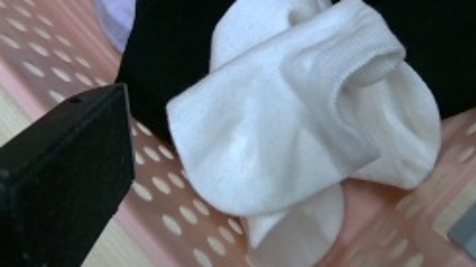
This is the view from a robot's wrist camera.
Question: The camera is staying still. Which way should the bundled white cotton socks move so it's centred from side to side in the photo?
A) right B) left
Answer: B

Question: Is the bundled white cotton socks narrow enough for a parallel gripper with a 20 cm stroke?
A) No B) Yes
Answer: B

